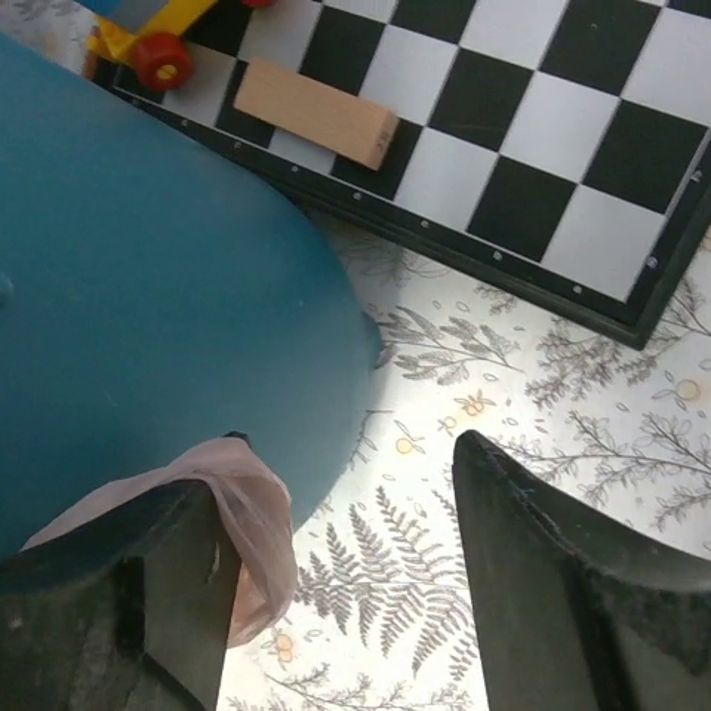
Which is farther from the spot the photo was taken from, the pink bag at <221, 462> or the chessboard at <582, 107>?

chessboard

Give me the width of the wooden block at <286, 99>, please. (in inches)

0.9

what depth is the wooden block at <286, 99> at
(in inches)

11.4

